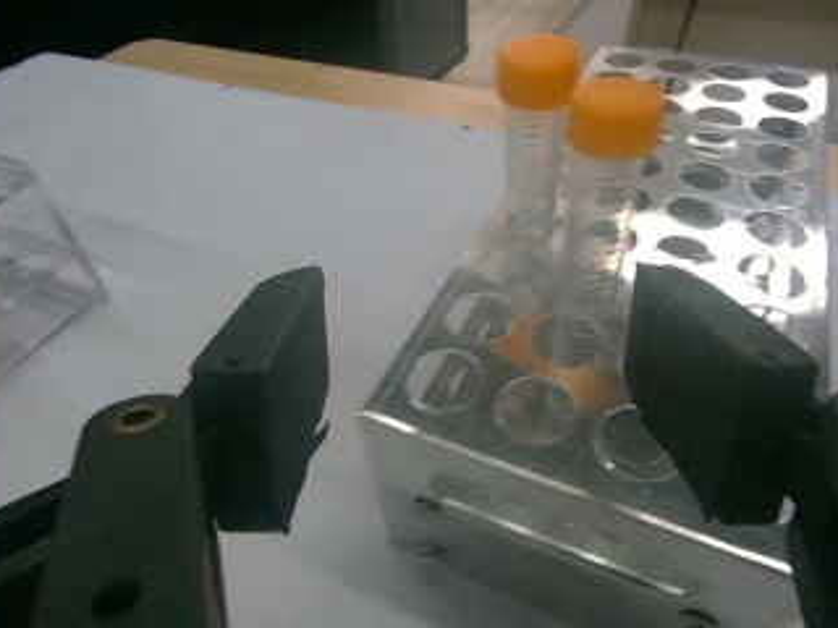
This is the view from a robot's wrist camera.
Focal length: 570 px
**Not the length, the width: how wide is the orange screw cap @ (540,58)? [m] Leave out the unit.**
0.019

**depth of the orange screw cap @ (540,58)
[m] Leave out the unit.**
0.140

